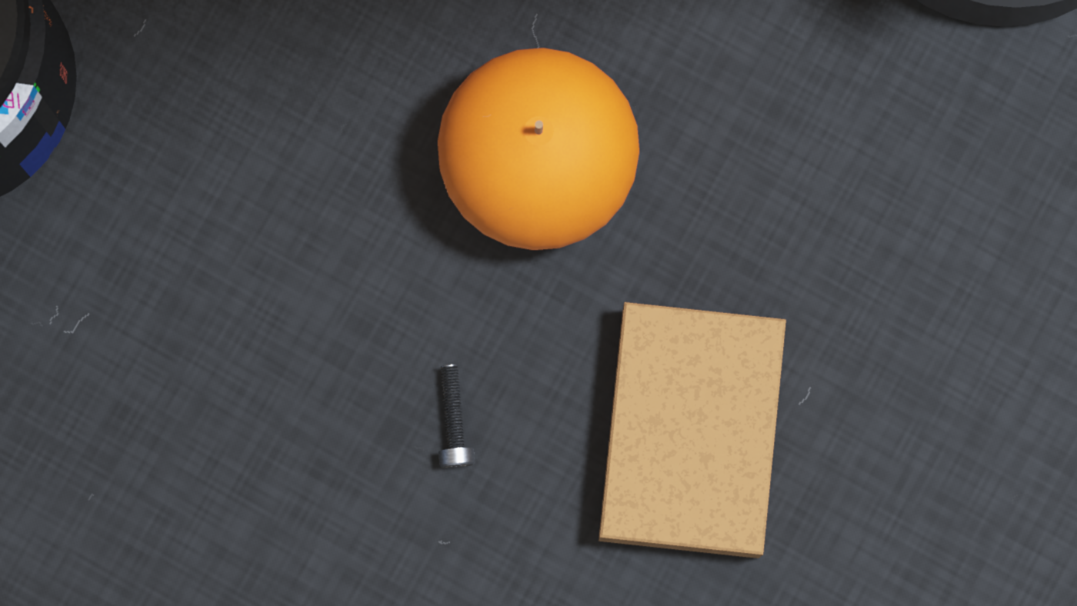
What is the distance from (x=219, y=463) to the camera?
102.6cm

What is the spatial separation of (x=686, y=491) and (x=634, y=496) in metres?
0.02

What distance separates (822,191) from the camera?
40.91 inches

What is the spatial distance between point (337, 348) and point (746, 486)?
0.14 meters

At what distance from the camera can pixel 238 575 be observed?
102.1 centimetres

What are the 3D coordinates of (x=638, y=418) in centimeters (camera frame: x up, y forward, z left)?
(-3.7, 100.8, -3.2)

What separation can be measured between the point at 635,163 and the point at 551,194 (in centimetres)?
3.4

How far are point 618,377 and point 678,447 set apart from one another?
29 mm

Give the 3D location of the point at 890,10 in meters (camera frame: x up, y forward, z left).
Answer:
(0.097, 1.048, -0.116)

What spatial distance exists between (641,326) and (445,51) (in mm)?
115

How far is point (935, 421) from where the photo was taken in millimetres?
1029

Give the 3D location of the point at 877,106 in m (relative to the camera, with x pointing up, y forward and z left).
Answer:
(0.065, 1.043, -0.111)

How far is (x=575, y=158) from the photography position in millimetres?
982

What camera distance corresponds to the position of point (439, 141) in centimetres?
100.4

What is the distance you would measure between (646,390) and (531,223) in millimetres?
67

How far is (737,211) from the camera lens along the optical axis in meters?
1.04

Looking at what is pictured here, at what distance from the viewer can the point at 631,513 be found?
39.52 inches

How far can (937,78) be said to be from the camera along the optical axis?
1045 millimetres
